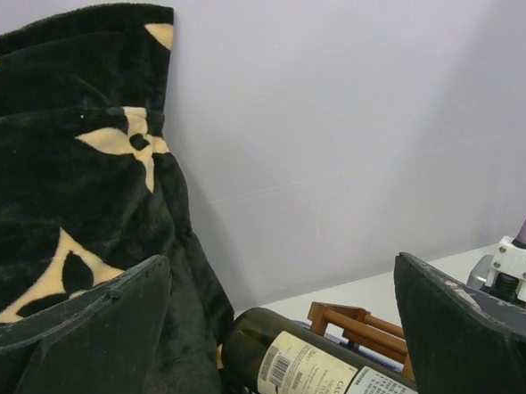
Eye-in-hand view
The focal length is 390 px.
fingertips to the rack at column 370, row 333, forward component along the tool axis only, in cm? 7 cm in the pointing direction.
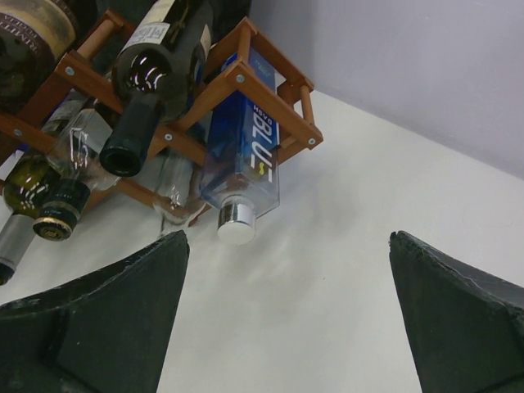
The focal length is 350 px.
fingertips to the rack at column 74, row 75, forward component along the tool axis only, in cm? 21 cm in the pointing direction.
